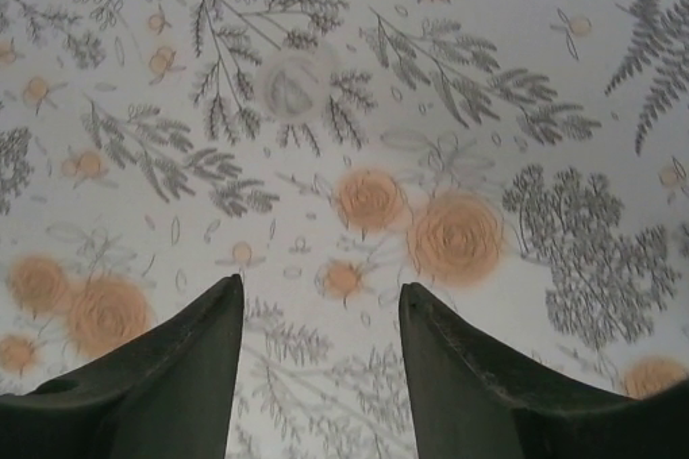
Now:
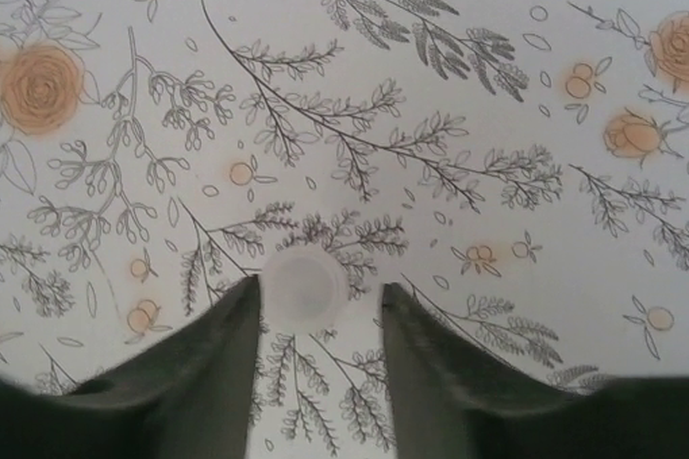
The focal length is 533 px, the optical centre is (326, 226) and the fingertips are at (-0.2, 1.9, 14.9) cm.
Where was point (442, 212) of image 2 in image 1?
out of view
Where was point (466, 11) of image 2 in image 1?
out of view
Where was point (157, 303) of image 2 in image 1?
[172, 48]
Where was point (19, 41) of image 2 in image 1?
out of view
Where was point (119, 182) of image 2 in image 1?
out of view
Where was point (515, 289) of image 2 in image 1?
[461, 12]
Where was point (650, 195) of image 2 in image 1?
out of view
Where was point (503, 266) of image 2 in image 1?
out of view
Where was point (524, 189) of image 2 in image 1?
out of view
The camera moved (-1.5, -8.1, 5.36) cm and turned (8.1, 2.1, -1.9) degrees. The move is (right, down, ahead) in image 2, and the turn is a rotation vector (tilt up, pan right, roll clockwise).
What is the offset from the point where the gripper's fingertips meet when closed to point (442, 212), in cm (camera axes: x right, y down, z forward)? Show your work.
Same point in image 1: out of view, so can't triangulate
Depth by eye ≈ 19.7 cm
Right of the camera = (x − centre x) × depth / focal length = (442 − 326) × 19.7 / 533 = 4.3 cm
Down from the camera = (y − centre y) × depth / focal length = (212 − 226) × 19.7 / 533 = -0.5 cm
Offset = (right, down, depth) − fingertips = (4.3, -0.5, 19.7) − (-0.2, 1.9, 14.9) = (4.5, -2.4, 4.8) cm
Would the fingertips close on that exact spot? no
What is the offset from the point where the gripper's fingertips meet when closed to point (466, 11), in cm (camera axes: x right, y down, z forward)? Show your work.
Same point in image 1: out of view, so can't triangulate
Depth by eye ≈ 20.5 cm
Right of the camera = (x − centre x) × depth / focal length = (466 − 326) × 20.5 / 533 = 5.4 cm
Down from the camera = (y − centre y) × depth / focal length = (11 − 226) × 20.5 / 533 = -8.3 cm
Offset = (right, down, depth) − fingertips = (5.4, -8.3, 20.5) − (-0.2, 1.9, 14.9) = (5.6, -10.2, 5.6) cm
Would the fingertips close on that exact spot? no
